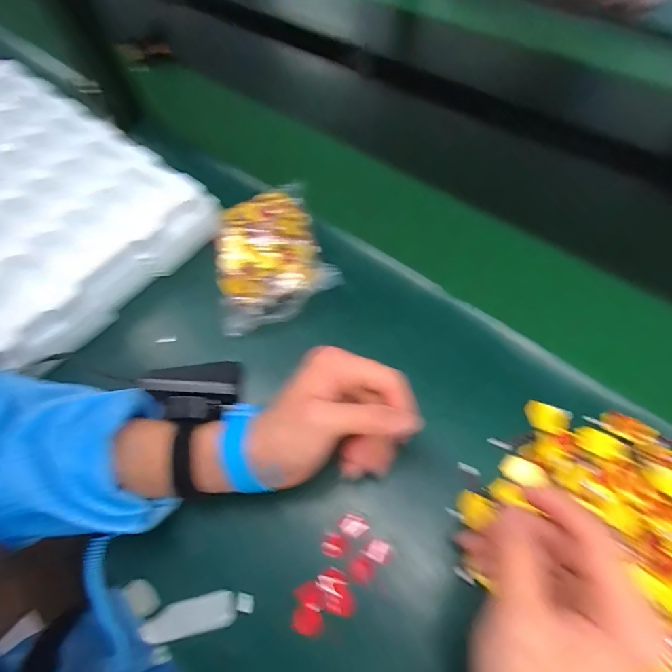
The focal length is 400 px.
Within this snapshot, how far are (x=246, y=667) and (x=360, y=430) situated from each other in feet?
0.593

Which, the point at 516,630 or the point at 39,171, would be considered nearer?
the point at 516,630

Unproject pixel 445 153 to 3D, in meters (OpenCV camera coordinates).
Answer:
(0.144, -0.239, 0.521)

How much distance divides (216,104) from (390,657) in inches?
45.91

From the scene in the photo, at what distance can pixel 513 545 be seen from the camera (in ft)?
0.705

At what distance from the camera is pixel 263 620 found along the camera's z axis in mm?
281

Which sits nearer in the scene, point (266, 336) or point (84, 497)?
point (84, 497)

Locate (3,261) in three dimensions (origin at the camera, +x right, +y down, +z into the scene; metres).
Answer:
(-0.336, -0.075, 0.402)

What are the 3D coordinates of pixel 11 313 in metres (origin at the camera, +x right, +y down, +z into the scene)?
(-0.313, -0.021, 0.385)

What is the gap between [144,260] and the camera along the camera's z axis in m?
0.412

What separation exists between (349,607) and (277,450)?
12.5cm

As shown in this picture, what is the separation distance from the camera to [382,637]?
275 mm

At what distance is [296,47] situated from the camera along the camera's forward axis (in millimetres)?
1133

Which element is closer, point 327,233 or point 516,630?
point 516,630

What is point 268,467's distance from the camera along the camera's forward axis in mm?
258

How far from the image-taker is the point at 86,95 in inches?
27.63

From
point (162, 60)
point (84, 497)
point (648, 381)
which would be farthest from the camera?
point (162, 60)

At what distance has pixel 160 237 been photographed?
402 mm

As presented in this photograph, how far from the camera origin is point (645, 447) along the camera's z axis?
0.304 m

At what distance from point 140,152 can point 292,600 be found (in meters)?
0.484

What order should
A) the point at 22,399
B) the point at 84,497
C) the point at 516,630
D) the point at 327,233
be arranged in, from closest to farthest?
the point at 516,630 < the point at 84,497 < the point at 22,399 < the point at 327,233

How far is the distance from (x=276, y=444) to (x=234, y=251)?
9.02 inches

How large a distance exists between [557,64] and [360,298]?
2.331 ft
